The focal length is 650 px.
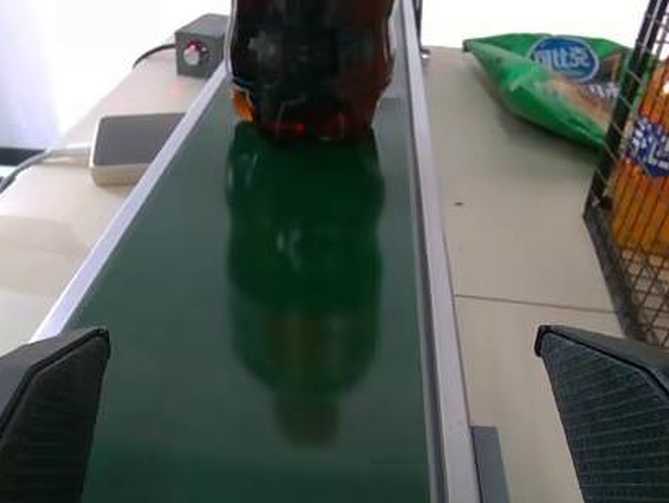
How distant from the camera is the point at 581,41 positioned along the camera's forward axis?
54.8cm

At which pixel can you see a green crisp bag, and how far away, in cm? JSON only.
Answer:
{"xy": [550, 79], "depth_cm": 43.8}

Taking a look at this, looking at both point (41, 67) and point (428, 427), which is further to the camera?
point (41, 67)

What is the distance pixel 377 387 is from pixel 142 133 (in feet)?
1.058

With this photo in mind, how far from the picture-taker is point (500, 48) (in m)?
0.550

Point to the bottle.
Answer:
(315, 22)

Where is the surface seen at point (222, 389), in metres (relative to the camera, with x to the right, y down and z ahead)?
(-0.022, 0.027, 0.126)

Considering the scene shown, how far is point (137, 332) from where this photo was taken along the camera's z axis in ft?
0.453

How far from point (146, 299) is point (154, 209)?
44mm

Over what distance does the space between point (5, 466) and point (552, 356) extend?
0.257ft

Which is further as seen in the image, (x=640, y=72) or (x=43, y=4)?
(x=43, y=4)

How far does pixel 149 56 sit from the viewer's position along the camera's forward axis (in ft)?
1.941

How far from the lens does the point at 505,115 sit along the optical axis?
483mm

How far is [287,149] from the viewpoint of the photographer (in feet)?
0.759

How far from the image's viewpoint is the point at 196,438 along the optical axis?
0.114 meters

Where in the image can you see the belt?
[266,462]

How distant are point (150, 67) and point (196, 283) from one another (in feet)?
1.491

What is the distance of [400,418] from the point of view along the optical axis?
0.408ft

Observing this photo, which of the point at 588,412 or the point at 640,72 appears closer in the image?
the point at 588,412

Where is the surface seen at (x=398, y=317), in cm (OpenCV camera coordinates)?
(1.5, 1.5, 15.2)
